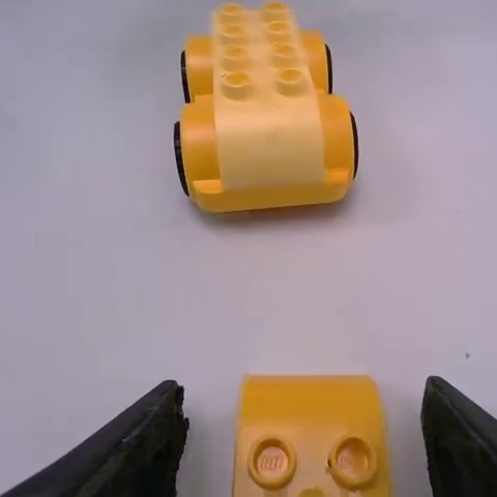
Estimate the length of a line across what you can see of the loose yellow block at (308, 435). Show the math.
Actual size: about 3.1 cm
Edges: (236, 435), (387, 435)
Size in the image = 387 - 236 = 151 px
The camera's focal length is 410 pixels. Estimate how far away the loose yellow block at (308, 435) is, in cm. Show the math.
Distance from the camera = focal length * actual size / size in the image = 410 * 3.1 / 151 = 8.4 cm
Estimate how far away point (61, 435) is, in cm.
10.2
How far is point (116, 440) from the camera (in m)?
0.065
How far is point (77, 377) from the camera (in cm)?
11.1
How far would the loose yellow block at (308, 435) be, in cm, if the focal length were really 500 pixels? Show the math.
Distance from the camera = focal length * actual size / size in the image = 500 * 3.1 / 151 = 10.3 cm
